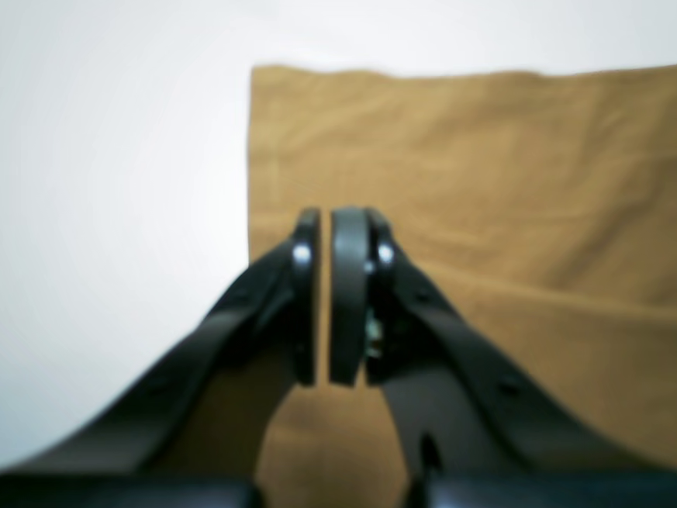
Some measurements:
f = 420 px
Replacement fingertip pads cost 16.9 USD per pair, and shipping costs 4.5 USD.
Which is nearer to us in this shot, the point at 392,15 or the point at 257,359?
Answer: The point at 257,359.
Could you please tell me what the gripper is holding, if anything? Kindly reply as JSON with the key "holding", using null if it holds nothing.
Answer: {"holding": null}
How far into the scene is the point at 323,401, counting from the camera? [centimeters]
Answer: 20.9 cm.
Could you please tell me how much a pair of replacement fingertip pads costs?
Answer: 16.9 USD per pair
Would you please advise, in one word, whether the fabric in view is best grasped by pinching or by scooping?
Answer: Pinching
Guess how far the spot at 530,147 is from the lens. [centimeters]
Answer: 24.3 cm.
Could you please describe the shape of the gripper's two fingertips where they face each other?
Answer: Straight, narrow and upright
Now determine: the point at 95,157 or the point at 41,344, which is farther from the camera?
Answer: The point at 95,157.
